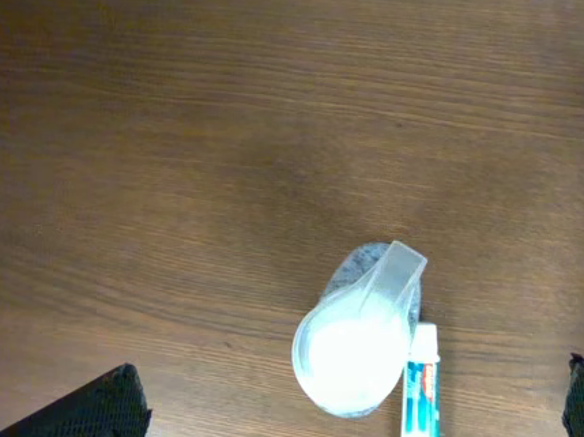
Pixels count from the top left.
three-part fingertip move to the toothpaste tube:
right by 3.8 cm; down by 15.2 cm; forward by 12.3 cm
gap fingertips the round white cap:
18.9 cm
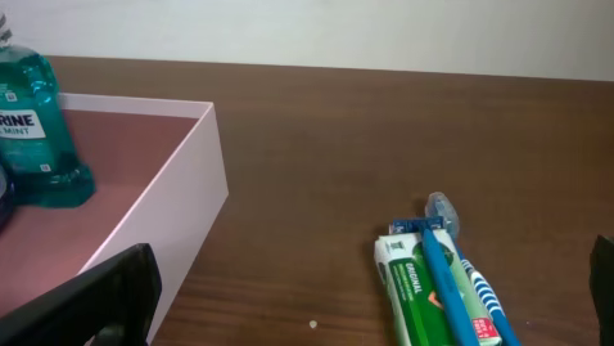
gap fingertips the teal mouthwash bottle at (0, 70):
31.4 cm
